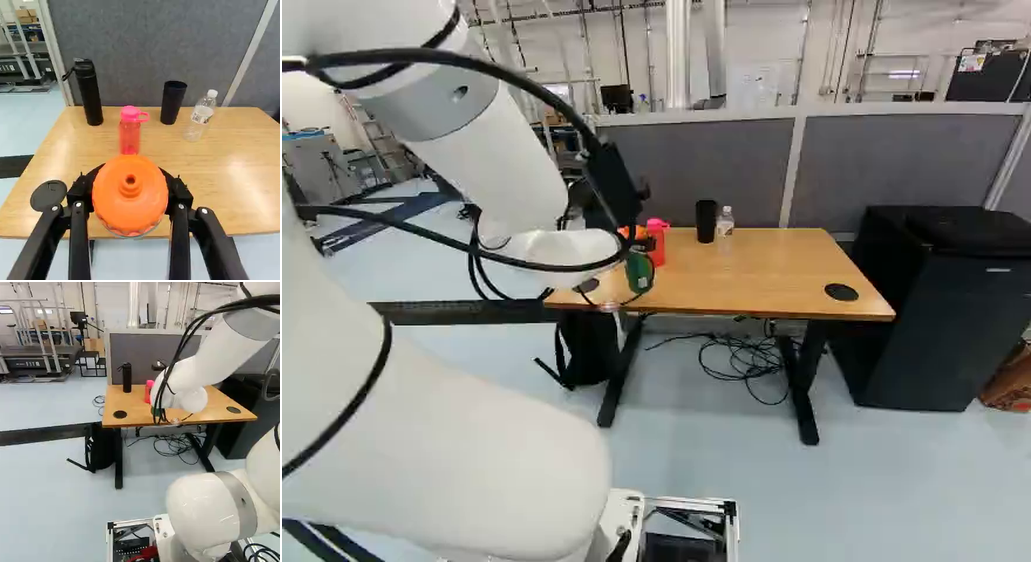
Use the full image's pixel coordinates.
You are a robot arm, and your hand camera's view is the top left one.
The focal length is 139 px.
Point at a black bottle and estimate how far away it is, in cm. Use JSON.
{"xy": [90, 96], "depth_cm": 53.8}
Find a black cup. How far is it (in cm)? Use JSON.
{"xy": [174, 102], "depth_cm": 56.0}
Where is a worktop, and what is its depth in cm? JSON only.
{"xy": [240, 164], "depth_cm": 47.8}
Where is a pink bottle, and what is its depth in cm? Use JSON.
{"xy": [130, 137], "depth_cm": 42.8}
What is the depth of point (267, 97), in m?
0.763
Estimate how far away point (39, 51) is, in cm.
216.4
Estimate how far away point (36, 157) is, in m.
0.480
